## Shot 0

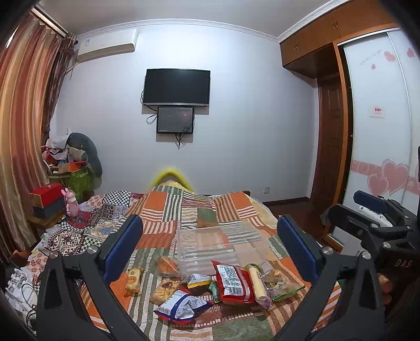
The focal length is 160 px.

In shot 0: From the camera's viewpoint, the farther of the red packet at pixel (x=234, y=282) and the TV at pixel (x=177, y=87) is the TV.
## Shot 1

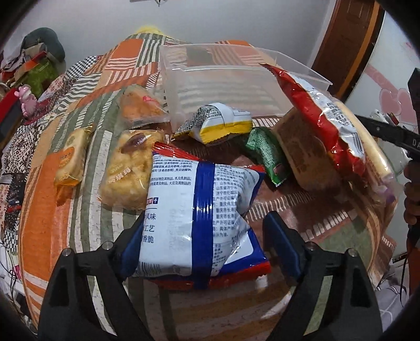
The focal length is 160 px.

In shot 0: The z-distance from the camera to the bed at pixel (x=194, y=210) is 0.8 meters.
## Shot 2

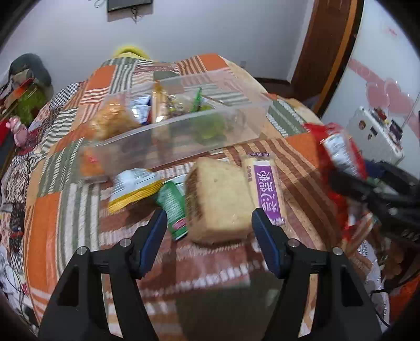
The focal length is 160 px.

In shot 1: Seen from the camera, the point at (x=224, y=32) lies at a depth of 1.2 meters.
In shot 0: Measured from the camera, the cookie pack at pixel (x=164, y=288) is 0.3 meters away.
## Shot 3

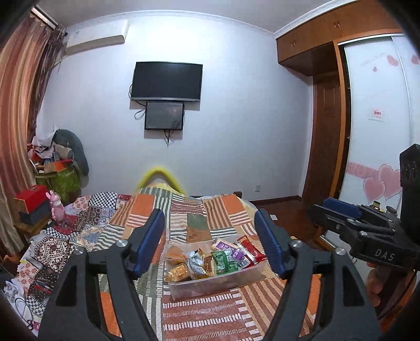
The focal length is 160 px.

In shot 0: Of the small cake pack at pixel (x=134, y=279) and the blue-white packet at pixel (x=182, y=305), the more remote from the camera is the small cake pack.
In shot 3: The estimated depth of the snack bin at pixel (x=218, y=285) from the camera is 0.3 meters.
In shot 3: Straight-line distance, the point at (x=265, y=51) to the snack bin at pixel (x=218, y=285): 2.4 meters.
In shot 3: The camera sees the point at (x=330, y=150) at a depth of 1.7 meters.
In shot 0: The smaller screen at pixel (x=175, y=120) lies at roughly 1.6 meters from the camera.
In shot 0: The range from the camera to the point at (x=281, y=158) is 2.1 meters.
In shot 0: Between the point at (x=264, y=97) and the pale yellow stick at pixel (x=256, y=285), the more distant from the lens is the point at (x=264, y=97).
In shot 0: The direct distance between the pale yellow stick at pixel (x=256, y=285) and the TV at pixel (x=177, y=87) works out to 1.8 meters.
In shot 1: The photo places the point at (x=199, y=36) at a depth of 1.2 meters.
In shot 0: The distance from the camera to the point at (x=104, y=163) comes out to 1.6 meters.
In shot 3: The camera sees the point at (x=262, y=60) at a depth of 1.7 meters.
